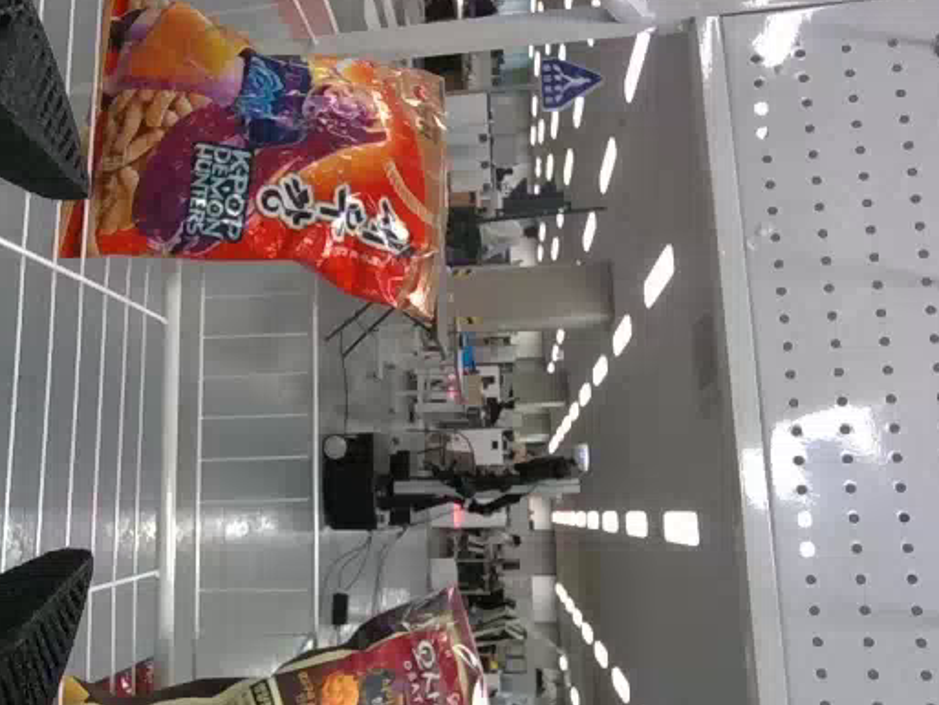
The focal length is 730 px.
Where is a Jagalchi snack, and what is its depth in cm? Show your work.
Location: (233, 151)
Edges: (98, 111), (446, 170)
Span in the image = √((446 - 98)² + (170 - 111)²) = 353 px
Real span ≈ 20.4 cm
Distance from the camera = focal length × real span / span in the image = 730 × 20.4 / 353 = 42.2 cm
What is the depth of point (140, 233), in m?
0.38
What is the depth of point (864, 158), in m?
0.41
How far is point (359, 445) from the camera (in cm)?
425.8
